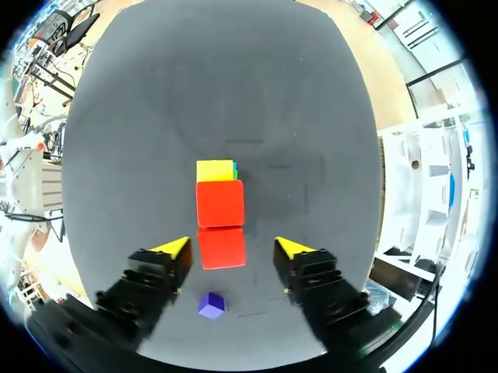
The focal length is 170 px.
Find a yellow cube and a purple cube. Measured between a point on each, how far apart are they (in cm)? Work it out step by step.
Yellow cube: pixel (210, 170), depth ≈ 13.2 cm
Purple cube: pixel (212, 306), depth ≈ 18.8 cm
Difference in the image plane ≈ 19.4 cm
Depth difference = 18.8 - 13.2 = 5.6 cm
Straight-line distance = sqrt(difference in the image plane^2 + depth difference^2) = sqrt(19.4^2 + 5.6^2) = 20.2 cm
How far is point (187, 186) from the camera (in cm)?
21.5
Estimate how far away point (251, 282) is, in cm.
22.5
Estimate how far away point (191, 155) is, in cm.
21.6
